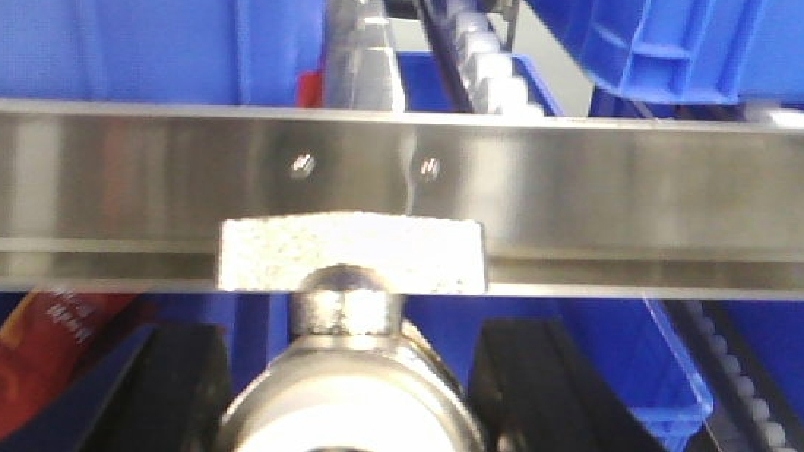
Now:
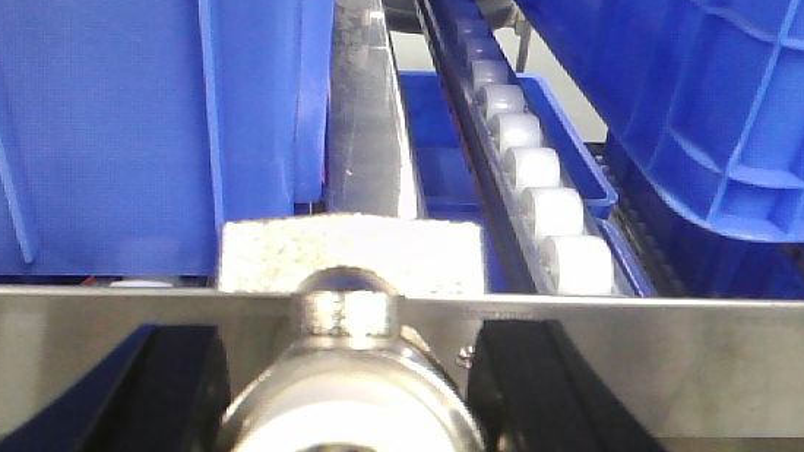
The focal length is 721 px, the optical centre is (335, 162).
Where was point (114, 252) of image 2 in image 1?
[162, 97]
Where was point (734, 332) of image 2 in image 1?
[623, 145]
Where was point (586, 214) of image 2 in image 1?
[531, 97]
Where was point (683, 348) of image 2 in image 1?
[586, 158]
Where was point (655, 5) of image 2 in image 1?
out of view
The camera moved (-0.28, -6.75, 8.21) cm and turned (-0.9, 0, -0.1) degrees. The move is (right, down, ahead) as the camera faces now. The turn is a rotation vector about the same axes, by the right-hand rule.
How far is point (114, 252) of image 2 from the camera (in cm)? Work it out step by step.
In image 1: (162, 97)
Lens distortion: small
Corrected for the turn = (162, 97) rotated by (0.9, 0, 0.1) degrees = (162, 85)
Shift in y = 85 - 252 = -167 px
Pixels from centre = 85 - 162 = -77 px
Depth = (focal length * move down - pixels from centre * move ahead) / shift = (721 * (-6.75) - (-77) * 8.21) / (-167) = (-4866.75 - (-632.17)) / (-167) = -4234.58 / (-167) = 25.4 cm
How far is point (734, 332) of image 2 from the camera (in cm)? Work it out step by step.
In image 1: (623, 145)
Lens distortion: small
Corrected for the turn = (623, 145) rotated by (0.9, 0, 0.1) degrees = (623, 134)
Shift in y = 134 - 332 = -198 px
Pixels from centre = 134 - 162 = -28 px
Depth = (focal length * move down - pixels from centre * move ahead) / shift = (721 * (-6.75) - (-28) * 8.21) / (-198) = (-4866.75 - (-229.88)) / (-198) = -4636.87 / (-198) = 23.4 cm
